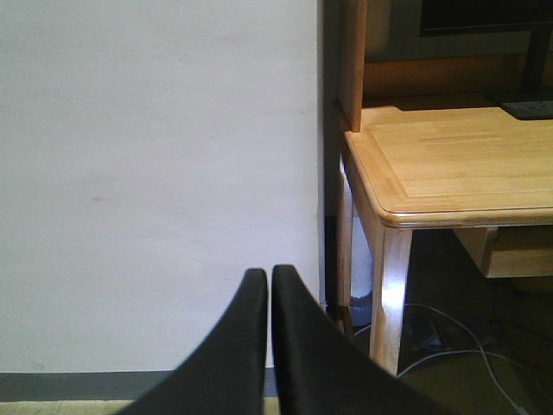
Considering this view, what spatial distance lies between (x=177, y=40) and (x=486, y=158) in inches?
20.85

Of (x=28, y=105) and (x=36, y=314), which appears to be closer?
(x=28, y=105)

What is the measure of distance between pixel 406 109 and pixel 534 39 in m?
0.285

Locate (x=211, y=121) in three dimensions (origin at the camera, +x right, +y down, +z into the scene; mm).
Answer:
(-103, -125, 787)

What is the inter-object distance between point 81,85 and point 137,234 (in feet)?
1.045

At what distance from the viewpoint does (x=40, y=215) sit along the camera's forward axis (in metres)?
0.892

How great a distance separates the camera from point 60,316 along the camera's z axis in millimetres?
1029

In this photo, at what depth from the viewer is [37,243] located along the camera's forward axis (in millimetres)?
926

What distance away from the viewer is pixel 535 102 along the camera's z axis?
84.9 centimetres

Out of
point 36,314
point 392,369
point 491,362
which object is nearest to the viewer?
point 392,369

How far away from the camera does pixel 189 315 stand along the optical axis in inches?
39.59

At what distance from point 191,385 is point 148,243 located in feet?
2.901

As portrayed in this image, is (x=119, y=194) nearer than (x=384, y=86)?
Yes

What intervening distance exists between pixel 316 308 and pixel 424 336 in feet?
4.353

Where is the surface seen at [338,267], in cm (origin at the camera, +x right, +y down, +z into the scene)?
(19.5, 21.5, 117.9)

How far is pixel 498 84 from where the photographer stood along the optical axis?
0.954 m

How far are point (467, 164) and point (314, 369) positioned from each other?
64.6 cm

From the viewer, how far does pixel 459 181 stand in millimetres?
600

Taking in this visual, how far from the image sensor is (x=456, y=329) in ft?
4.248

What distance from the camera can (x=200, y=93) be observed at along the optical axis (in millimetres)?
765

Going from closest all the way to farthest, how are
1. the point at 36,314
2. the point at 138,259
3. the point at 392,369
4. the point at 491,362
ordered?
the point at 392,369, the point at 138,259, the point at 36,314, the point at 491,362

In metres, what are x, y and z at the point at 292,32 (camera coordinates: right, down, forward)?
(0.042, -0.261, 0.714)

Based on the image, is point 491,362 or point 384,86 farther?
point 491,362
